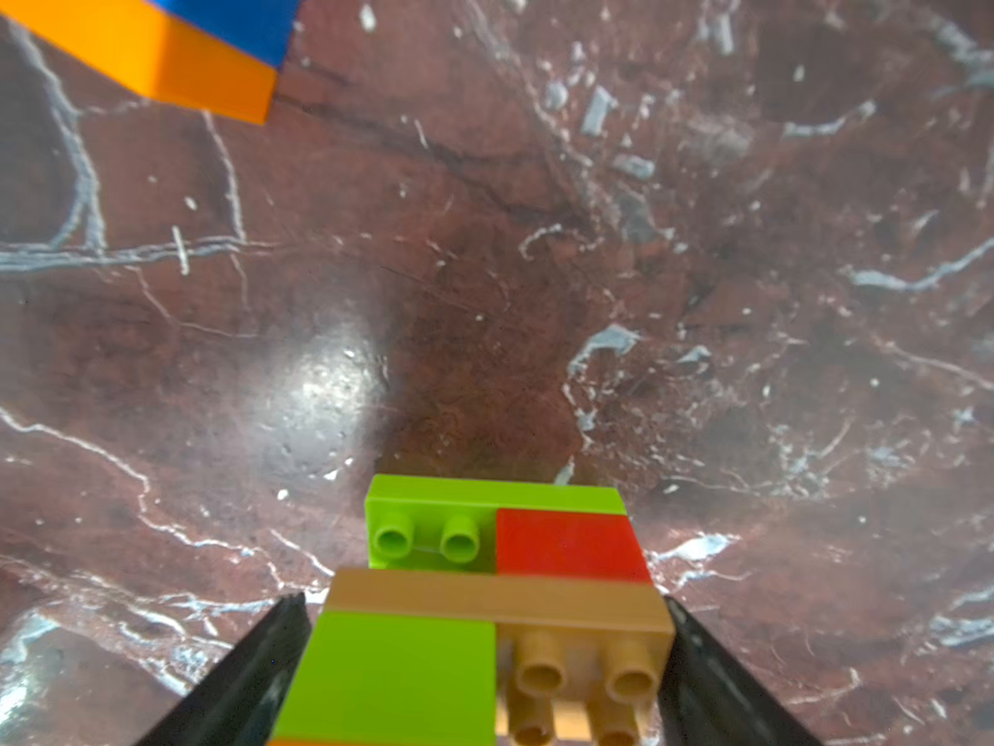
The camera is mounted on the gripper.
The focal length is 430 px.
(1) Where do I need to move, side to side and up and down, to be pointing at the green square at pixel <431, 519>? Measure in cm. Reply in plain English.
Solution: 1.1 centimeters to the left and 1.2 centimeters up, then it's aligned.
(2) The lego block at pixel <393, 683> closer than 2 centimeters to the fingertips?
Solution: no
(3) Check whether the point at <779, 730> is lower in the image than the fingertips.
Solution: Yes.
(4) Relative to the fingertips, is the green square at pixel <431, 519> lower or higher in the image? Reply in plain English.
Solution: In the image, the green square at pixel <431, 519> appears higher than the fingertips.
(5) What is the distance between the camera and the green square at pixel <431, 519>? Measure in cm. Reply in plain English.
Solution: Around 10.4 centimeters.
